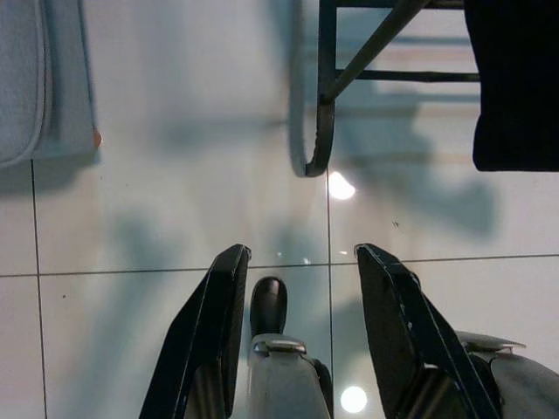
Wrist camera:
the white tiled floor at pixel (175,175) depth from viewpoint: 66 centimeters
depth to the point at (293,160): 67 centimeters
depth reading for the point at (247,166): 66 centimeters
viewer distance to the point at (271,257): 67 centimeters
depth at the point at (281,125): 66 centimeters
